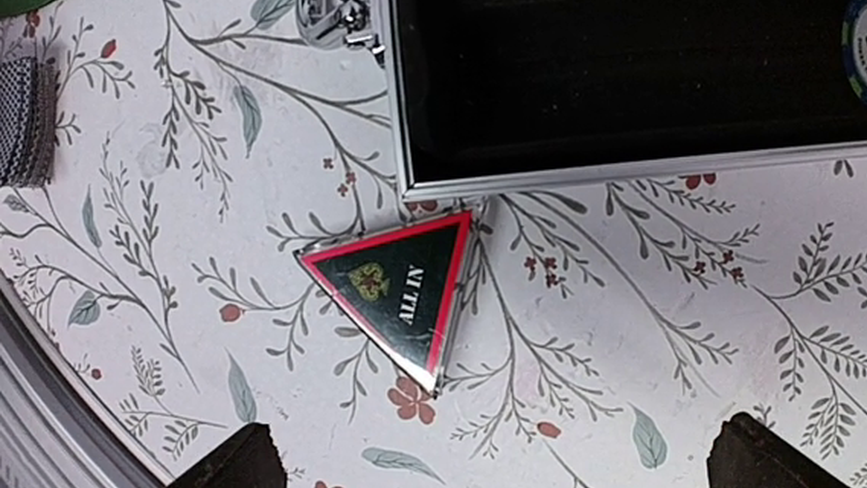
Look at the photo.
planar TCP move to the case near (x=556, y=43)	1.9 centimeters right and 6.2 centimeters up
fingertips to the triangular marker along approach axis	7.0 centimeters
forward distance from the jaw tips along the gripper's axis to the case near (x=556, y=43)	9.3 centimeters
required lateral move for the triangular marker	left
